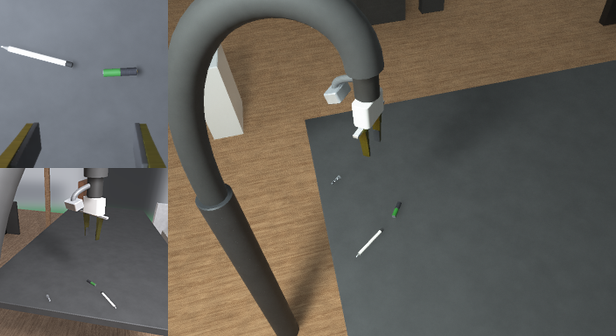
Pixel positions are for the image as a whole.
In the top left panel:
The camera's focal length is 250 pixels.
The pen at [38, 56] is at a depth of 12.9 in.
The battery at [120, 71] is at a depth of 12.6 in.
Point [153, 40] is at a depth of 12.2 in.
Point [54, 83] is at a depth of 13.7 in.
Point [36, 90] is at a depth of 14.0 in.
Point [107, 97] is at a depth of 13.6 in.
